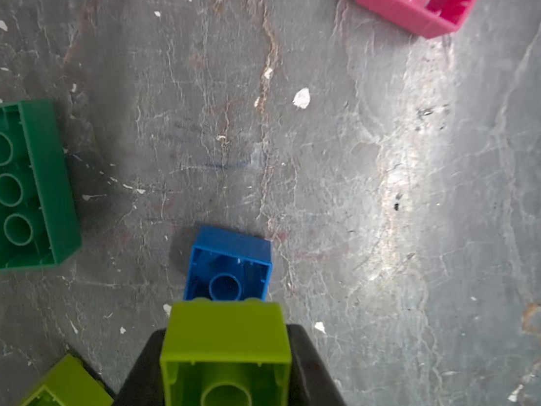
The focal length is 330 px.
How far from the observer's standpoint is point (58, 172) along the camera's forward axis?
0.129 metres

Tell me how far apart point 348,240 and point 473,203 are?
0.051 m

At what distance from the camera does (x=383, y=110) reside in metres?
0.135

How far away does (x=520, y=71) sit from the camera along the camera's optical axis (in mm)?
132

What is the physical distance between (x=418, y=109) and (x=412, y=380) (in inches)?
4.55

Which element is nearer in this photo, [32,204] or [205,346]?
[205,346]

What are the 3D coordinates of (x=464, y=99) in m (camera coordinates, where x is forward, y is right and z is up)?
(0.135, 0.074, 0.038)

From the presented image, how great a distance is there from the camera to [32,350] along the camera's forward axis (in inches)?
6.53

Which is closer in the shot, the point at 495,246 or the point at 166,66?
the point at 166,66

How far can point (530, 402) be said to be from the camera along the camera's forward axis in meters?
0.174

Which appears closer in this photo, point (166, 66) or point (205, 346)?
point (205, 346)

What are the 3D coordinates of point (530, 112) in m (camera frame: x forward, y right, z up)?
(0.137, 0.098, 0.033)

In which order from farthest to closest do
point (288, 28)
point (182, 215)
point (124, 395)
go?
point (182, 215), point (288, 28), point (124, 395)

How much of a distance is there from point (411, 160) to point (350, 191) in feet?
0.086

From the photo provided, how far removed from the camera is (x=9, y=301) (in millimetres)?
158

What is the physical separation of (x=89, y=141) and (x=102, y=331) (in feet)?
0.297

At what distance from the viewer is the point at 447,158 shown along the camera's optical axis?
0.141 meters

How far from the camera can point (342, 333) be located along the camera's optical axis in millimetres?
163

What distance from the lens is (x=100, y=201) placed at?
14.4 centimetres

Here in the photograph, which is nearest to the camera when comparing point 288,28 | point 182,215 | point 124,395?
point 124,395

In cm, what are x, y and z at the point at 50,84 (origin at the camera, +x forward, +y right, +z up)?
(12.8, -9.7, 4.9)
